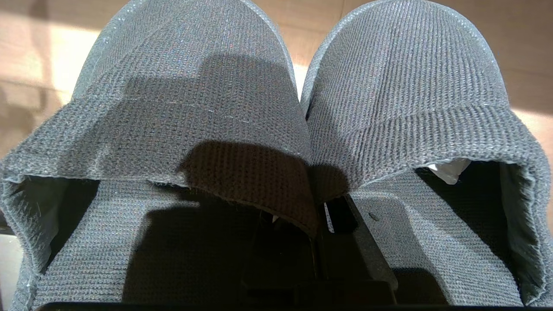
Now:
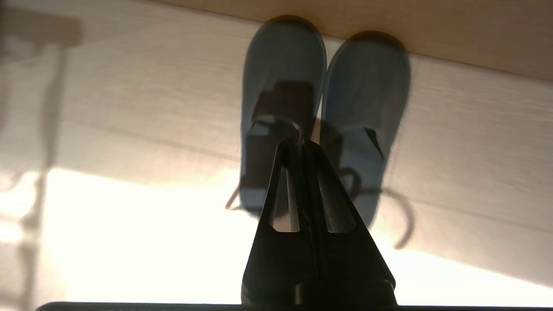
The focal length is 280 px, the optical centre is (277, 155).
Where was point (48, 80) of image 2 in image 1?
out of view
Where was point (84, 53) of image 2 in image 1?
out of view
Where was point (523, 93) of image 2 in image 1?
out of view
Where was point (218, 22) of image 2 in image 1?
out of view
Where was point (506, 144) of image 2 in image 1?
out of view
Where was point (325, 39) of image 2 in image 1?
out of view
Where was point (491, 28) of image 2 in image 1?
out of view
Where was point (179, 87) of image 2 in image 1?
out of view
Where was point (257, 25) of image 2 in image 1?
out of view
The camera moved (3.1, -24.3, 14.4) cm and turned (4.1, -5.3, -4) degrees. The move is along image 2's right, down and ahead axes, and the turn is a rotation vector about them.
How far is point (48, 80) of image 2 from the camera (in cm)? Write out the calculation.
Match in image 1: out of view, so can't triangulate
Depth ≈ 40.7 cm
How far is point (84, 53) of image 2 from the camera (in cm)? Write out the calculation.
Match in image 1: out of view, so can't triangulate
Depth ≈ 40.4 cm
